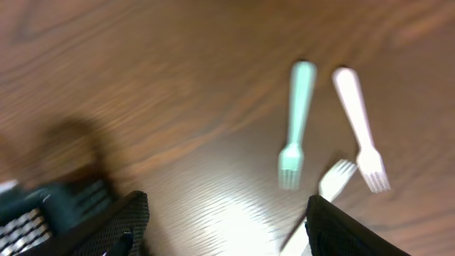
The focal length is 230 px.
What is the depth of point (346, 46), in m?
0.280
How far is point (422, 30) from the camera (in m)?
0.271
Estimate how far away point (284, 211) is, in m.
0.312
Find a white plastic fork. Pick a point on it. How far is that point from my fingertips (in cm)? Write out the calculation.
Where the fingertips would meet: at (224, 211), depth ≈ 9.5 cm
White plastic fork: at (346, 82), depth ≈ 28.4 cm
Forward = object depth - fingertip depth = 28.4 - 9.5 = 18.9 cm
Right of the fingertips ≈ 15.0 cm
Down from the fingertips ≈ -9.0 cm
Total distance = √(forward² + right² + down²) = √(18.9² + 15.0² + (-9.0)²) = 25.8 cm
